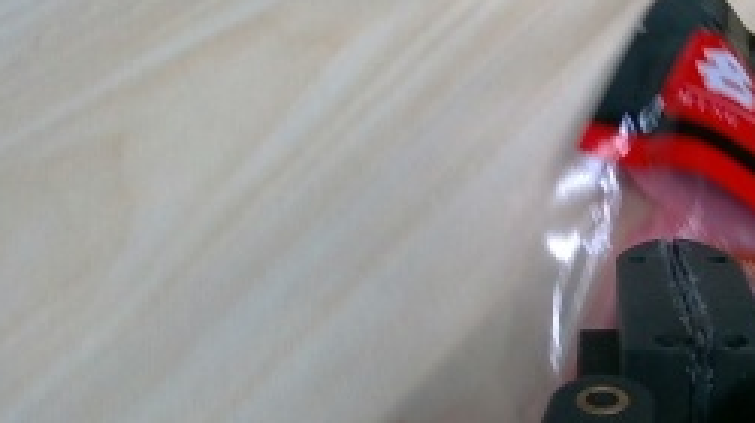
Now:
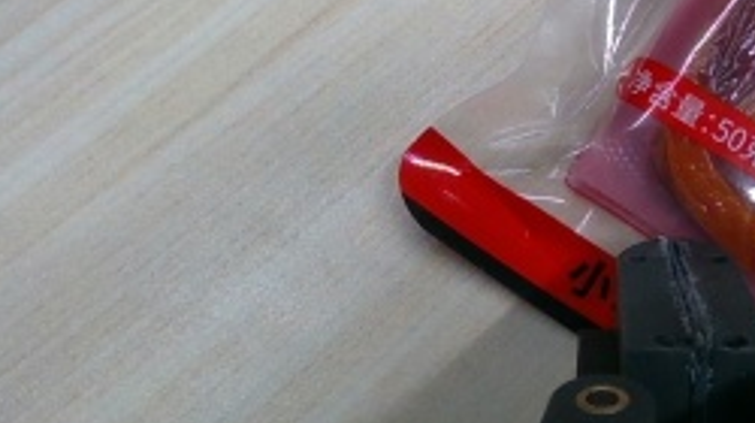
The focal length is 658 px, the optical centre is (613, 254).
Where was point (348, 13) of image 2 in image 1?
[307, 343]
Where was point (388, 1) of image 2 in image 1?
[342, 326]
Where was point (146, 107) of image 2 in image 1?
out of view
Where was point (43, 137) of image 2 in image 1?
out of view
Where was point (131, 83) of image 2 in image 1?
out of view
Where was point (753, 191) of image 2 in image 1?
out of view
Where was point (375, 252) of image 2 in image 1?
out of view
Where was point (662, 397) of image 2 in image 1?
on the gripper
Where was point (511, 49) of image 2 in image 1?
[457, 358]
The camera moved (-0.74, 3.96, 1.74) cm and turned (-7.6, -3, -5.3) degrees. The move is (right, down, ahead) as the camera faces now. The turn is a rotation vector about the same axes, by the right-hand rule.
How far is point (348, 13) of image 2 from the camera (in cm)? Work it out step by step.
Match in image 1: (307, 343)
Lens distortion: small
With the camera's turn undone = (307, 343) rotated by (7.6, 3, 5.3) degrees = (347, 228)
Shift in y = 228 - 13 = 215 px
Pixels from centre = 228 - 254 = -26 px
Depth = (focal length * move down - pixels from centre * move ahead) / shift = (658 * 3.96 - (-26) * 1.74) / 215 = (2605.68 - (-45.24)) / 215 = 2650.92 / 215 = 12.3 cm
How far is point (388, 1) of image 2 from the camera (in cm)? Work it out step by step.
Match in image 1: (342, 326)
Lens distortion: small
With the camera's turn undone = (342, 326) rotated by (7.6, 3, 5.3) degrees = (381, 215)
Shift in y = 215 - 1 = 214 px
Pixels from centre = 215 - 254 = -39 px
Depth = (focal length * move down - pixels from centre * move ahead) / shift = (658 * 3.96 - (-39) * 1.74) / 214 = (2605.68 - (-67.86)) / 214 = 2673.54 / 214 = 12.5 cm
